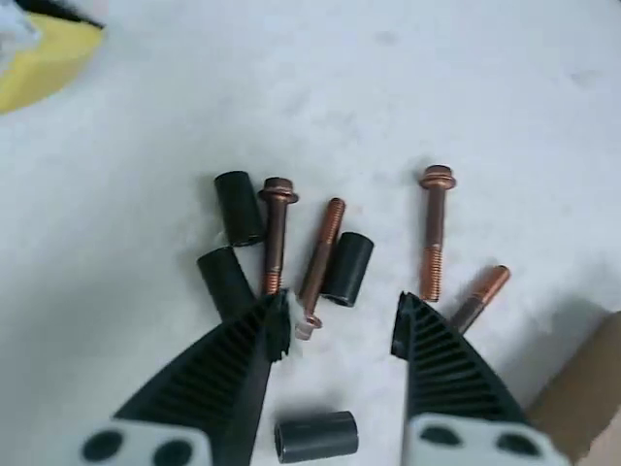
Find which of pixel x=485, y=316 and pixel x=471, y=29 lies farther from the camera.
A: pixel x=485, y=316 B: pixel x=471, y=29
B
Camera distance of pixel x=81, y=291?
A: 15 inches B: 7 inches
B
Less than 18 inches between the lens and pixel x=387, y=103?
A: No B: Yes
B
